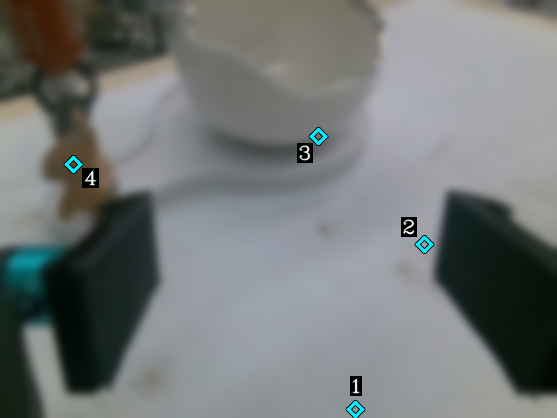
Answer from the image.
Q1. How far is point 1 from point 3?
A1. 161 mm

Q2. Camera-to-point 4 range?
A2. 188 mm

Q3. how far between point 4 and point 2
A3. 197 mm

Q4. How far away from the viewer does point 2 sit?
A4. 242 mm

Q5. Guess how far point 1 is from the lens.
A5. 169 mm

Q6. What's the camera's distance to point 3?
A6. 263 mm

